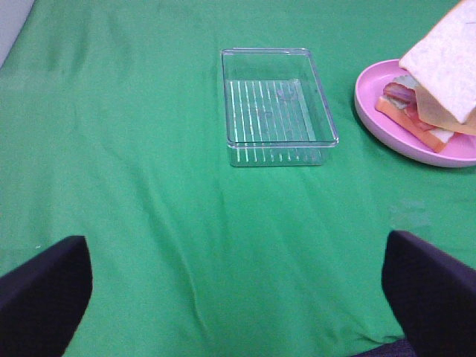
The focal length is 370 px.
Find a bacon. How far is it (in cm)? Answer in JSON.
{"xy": [396, 91], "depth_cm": 53.0}
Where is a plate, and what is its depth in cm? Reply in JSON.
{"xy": [458, 154], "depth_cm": 48.8}
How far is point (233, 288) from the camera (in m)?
0.36
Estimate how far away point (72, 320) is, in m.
0.11
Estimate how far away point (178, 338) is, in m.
0.33
